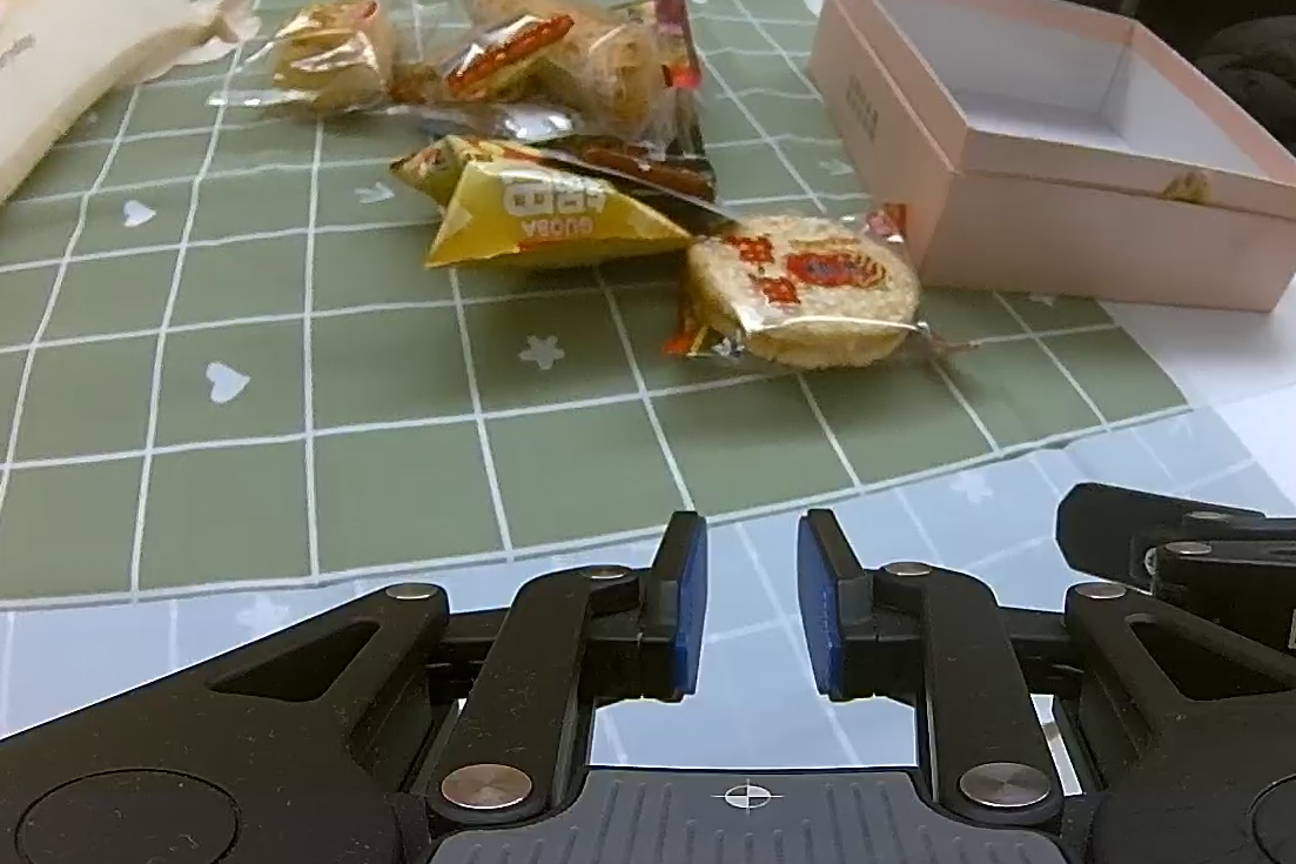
Query: As a diptych made by cutting this image in two, which panel omits the pink box at (1051, 148), left or right?
Result: Left.
Query: If a cover slid in from the right edge of the image, would the yellow bread packet at (516, 213) be hidden after or before the round rice cracker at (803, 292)?
Result: After.
Query: Suppose the robot is aiming for the yellow bread packet at (516, 213) but is positioned above the round rice cracker by mistake. To fix this, should it move right or left?
Result: Left.
